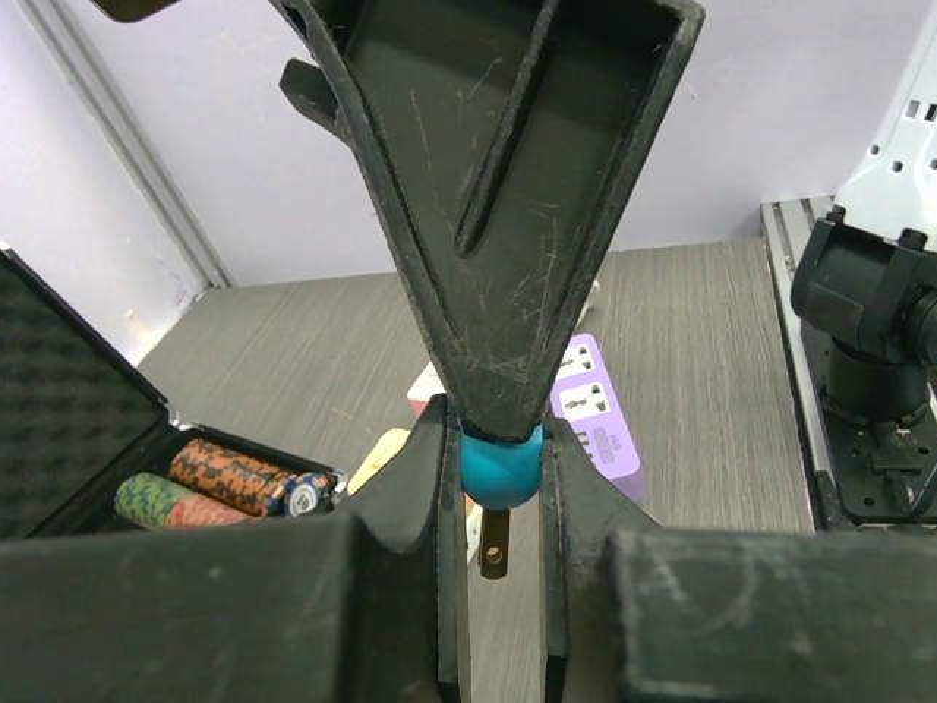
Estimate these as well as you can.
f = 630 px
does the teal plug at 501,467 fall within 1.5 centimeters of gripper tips no
